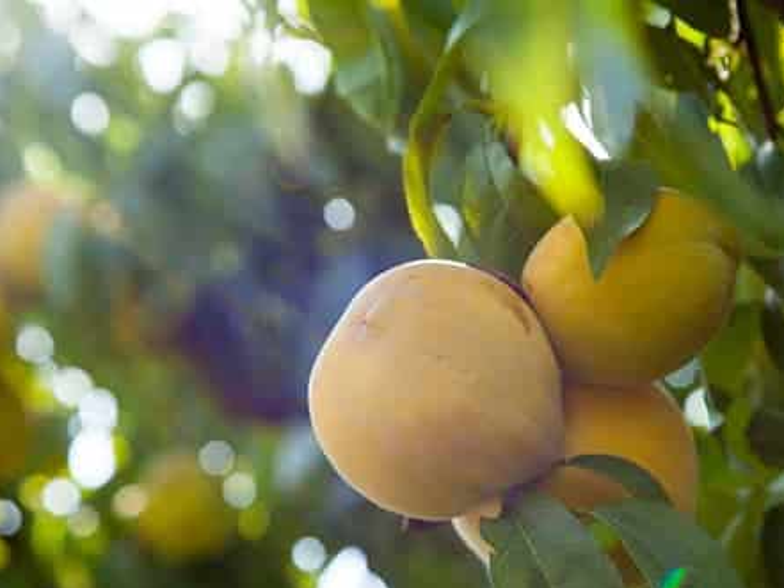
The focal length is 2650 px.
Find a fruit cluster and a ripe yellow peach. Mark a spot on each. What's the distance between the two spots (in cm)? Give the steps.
Fruit cluster: at (523, 370), depth: about 73.5 cm
Ripe yellow peach: at (436, 391), depth: about 72.5 cm
Gap across the image: about 2.5 cm
Depth gap = 73.5 - 72.5 = 1.0 cm
Total distance = sqrt(gap across the image^2 + depth gap^2) = sqrt(2.5^2 + 1.0^2) = 2.7 cm
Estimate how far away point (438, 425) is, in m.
0.725
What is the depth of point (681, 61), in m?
0.784
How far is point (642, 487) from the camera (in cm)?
71.6
